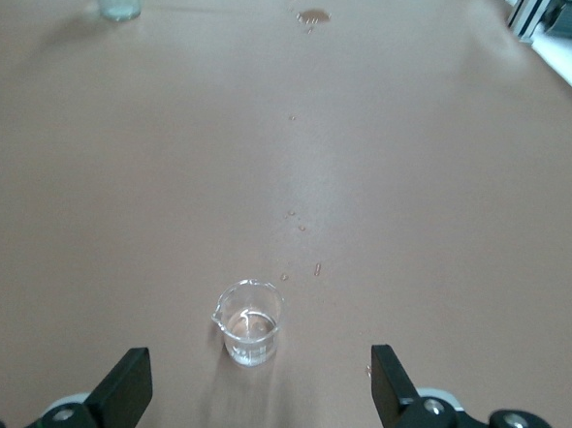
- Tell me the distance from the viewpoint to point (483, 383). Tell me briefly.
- Somewhere near 0.302 m.
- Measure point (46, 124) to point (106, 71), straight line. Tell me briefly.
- Around 0.141 m.
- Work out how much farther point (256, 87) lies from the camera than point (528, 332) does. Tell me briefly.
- Looks like 0.232 m.
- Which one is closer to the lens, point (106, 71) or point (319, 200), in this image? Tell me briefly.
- Point (319, 200) is closer to the camera.
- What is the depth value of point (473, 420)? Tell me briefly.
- About 0.106 m.
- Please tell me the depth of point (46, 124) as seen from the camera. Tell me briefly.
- Maybe 0.480 m.
